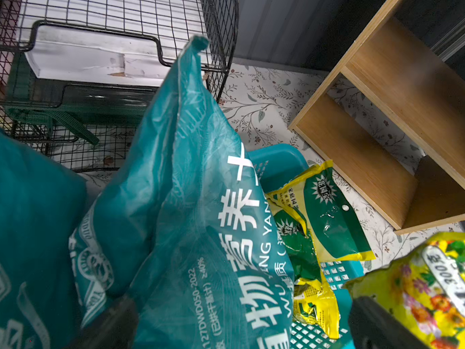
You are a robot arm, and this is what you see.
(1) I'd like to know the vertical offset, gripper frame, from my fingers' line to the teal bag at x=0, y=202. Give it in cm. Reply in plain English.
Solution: A correction of 4.3 cm up.
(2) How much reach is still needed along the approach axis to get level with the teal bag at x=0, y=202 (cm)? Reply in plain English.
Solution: Close to 0.9 cm.
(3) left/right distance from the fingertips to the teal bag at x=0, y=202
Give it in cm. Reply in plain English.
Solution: 8.9 cm left, roughly.
